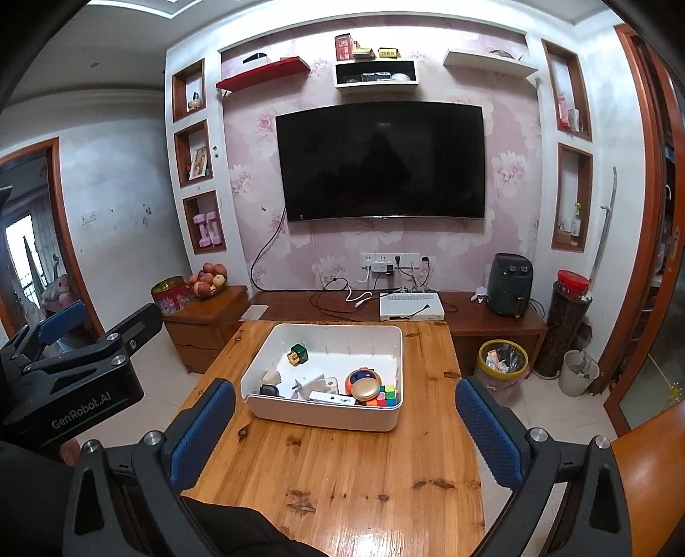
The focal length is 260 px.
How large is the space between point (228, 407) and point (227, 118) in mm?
1671

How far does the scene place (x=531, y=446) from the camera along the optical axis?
6.1cm

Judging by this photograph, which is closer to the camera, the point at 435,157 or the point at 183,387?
the point at 435,157

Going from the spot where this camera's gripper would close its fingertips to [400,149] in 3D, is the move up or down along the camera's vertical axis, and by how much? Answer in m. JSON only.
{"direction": "up", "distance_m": 0.777}

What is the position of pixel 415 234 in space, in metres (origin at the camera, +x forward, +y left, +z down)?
(1.361, -0.369, -0.370)

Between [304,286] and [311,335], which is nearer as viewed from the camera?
[311,335]

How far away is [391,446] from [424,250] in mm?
1172

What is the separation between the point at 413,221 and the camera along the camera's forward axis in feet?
4.355

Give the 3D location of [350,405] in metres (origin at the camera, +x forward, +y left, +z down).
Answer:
(0.410, -0.007, 0.167)

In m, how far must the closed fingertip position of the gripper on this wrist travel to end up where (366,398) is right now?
0.340

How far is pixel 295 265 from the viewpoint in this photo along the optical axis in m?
1.573

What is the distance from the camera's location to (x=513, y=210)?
1.177 meters

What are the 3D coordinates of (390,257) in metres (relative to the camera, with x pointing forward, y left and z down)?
(1.444, -0.243, -0.254)

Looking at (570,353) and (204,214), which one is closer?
(570,353)

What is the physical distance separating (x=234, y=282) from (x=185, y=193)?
669mm

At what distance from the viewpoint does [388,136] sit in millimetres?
1078

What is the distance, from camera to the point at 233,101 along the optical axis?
1.095 metres

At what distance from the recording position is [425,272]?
57.25 inches

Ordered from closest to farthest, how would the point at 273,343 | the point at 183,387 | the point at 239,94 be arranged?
1. the point at 273,343
2. the point at 239,94
3. the point at 183,387

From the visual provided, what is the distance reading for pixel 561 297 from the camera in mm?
1006

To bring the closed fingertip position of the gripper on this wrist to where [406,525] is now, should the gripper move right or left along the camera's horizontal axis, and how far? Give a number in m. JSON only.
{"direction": "right", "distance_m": 0.088}

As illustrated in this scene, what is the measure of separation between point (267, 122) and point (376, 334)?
1297 mm

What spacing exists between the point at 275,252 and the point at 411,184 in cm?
87.5

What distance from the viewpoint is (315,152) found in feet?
3.845

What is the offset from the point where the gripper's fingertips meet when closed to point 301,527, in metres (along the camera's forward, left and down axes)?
(0.159, 0.070, 0.301)

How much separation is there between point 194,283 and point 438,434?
4.961 ft

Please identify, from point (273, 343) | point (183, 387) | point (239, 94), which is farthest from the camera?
point (183, 387)
